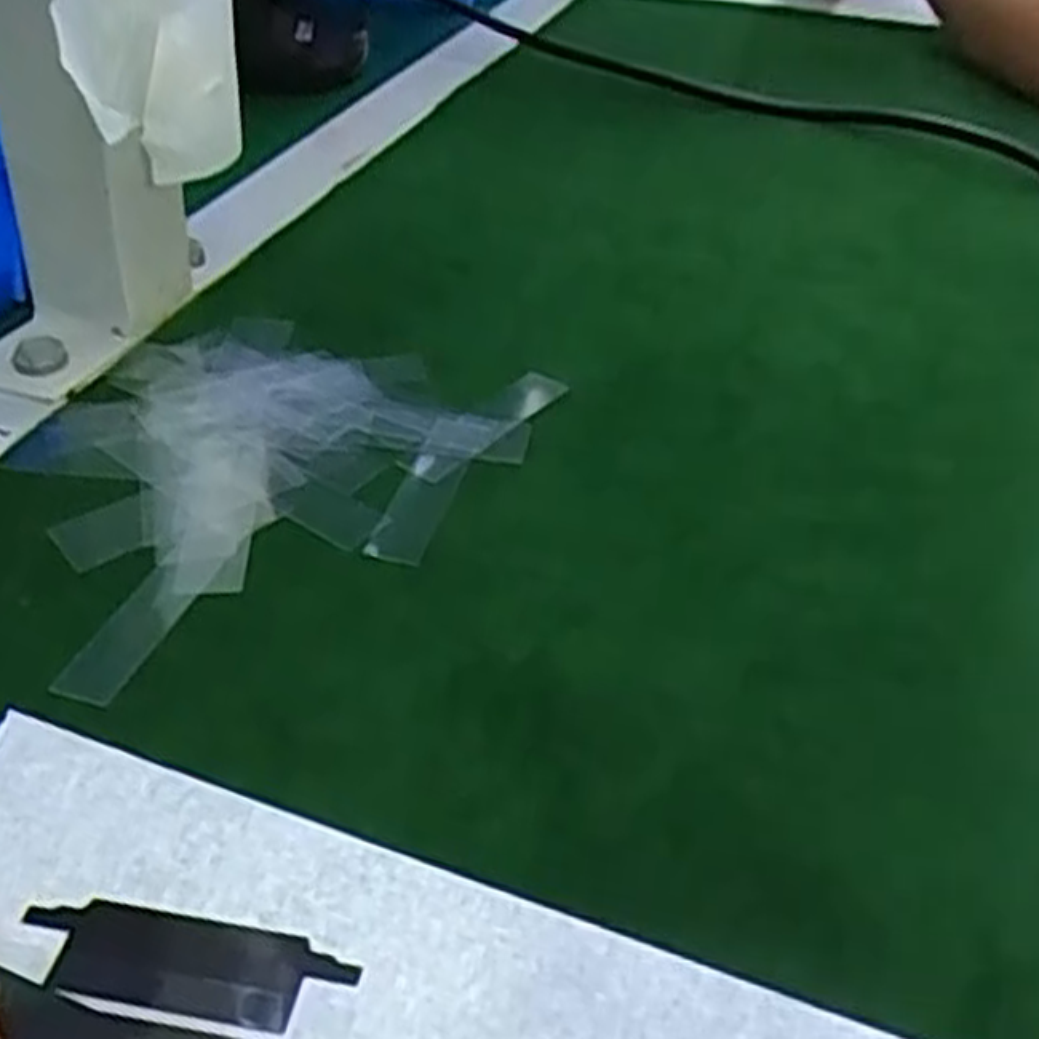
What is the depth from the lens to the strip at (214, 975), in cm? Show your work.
Edge pixels: (26, 915), (359, 982)
True size across the line of sight ≈ 6.2 cm
Size in pixels = √((359 − 26)² + (982 − 915)²) = 340 px
Focal length ≈ 1200 px
Distance from the camera = focal length × true size / size in pixels = 1200 × 6.2 / 340 = 21.9 cm
